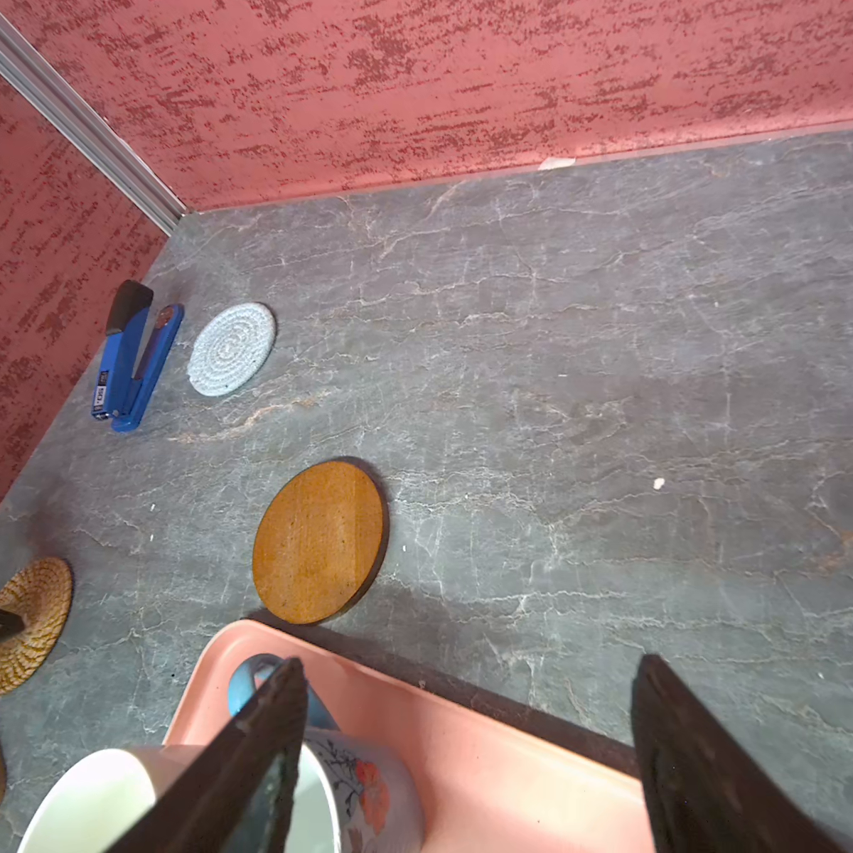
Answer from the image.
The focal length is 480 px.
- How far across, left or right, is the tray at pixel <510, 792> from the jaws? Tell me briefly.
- For the tray: 1.1 inches to the right.
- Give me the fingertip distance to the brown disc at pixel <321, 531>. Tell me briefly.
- approx 10.8 inches
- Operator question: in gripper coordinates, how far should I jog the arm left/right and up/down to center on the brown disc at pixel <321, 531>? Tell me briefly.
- It's 3.9 inches to the left and 5.5 inches down.
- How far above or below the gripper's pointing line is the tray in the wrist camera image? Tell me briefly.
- 7.3 inches down in the wrist view.
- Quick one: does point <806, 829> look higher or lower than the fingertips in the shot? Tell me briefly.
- Point <806, 829> is lower in the shot.
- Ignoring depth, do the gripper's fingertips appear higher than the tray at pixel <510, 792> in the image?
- Yes.
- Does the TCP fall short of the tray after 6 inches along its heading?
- no
